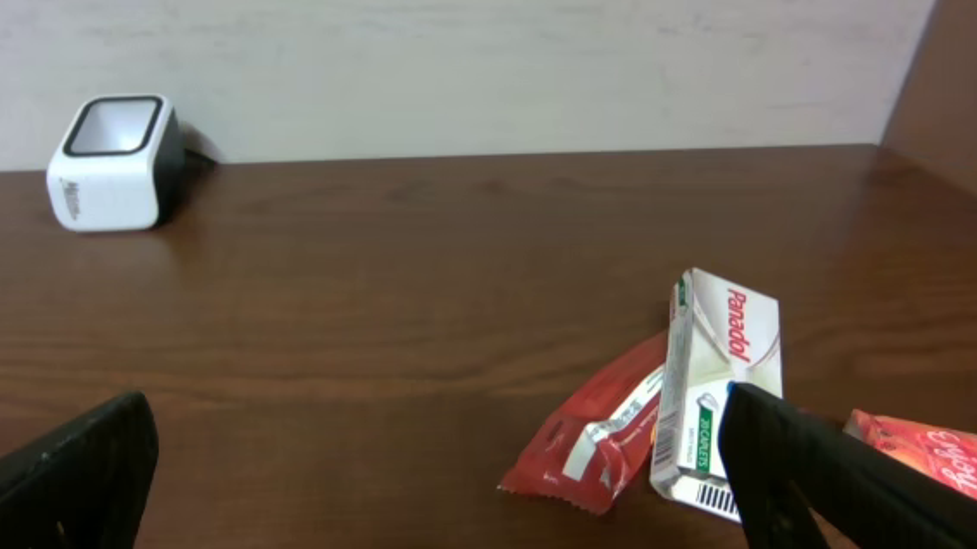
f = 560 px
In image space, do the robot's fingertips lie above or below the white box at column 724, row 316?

below

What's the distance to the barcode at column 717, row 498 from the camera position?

0.249 m

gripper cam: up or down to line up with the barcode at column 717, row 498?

down

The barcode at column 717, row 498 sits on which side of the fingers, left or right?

right

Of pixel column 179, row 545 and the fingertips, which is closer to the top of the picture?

the fingertips

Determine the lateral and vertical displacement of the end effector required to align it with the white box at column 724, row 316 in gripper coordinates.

0.159 m to the right, 0.095 m down

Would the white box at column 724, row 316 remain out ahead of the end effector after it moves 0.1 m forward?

yep

